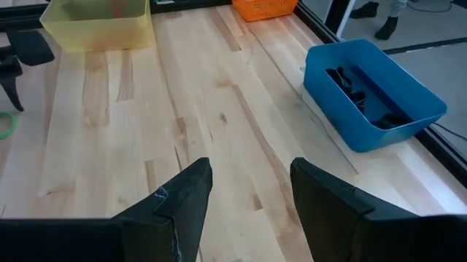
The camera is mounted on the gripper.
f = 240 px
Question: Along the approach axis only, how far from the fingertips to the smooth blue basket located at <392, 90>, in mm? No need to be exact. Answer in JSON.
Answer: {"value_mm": 290}

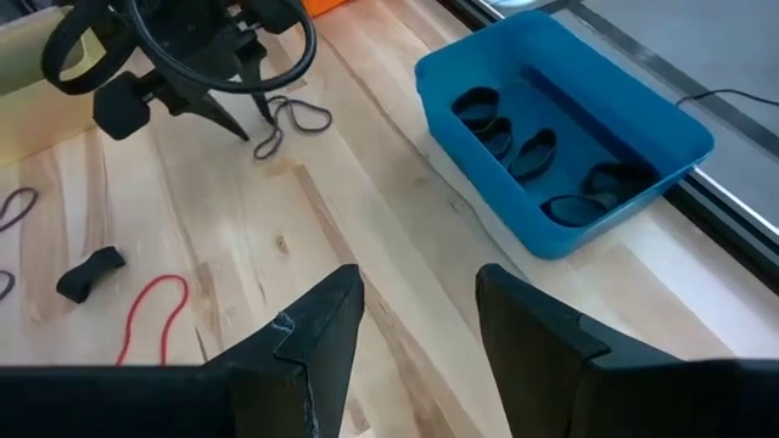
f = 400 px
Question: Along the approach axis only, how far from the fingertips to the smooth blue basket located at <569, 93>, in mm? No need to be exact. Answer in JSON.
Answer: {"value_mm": 261}

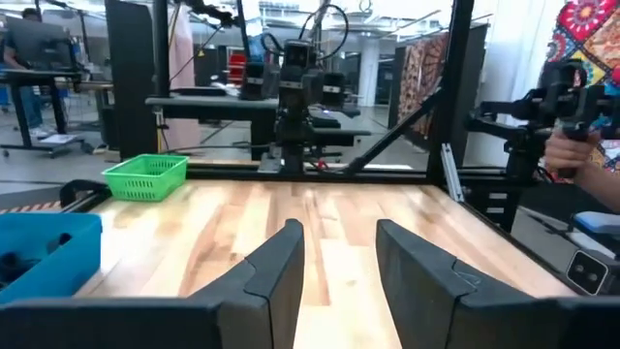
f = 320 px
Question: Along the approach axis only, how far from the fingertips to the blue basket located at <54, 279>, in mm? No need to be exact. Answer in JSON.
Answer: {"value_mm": 161}

